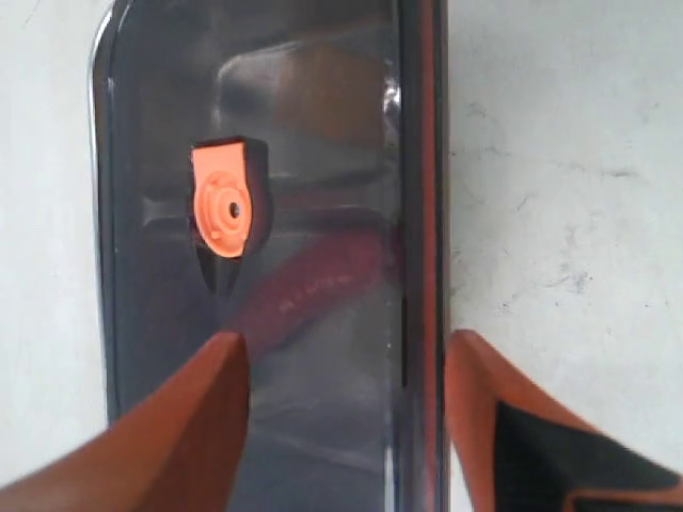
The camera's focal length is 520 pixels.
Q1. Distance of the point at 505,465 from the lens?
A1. Close to 8.2 cm.

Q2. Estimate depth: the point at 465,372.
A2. 10.1 cm or so.

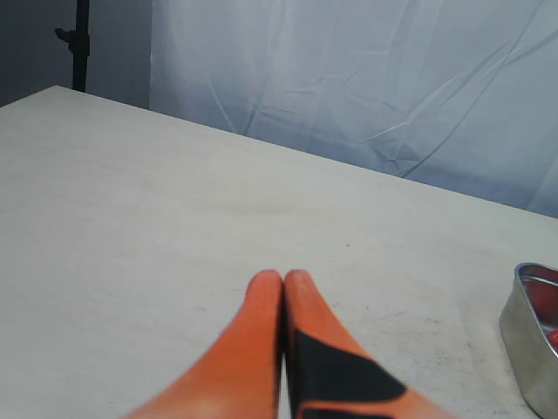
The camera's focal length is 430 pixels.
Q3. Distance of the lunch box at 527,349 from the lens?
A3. Close to 35.1 cm.

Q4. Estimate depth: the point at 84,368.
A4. 28.8 cm or so.

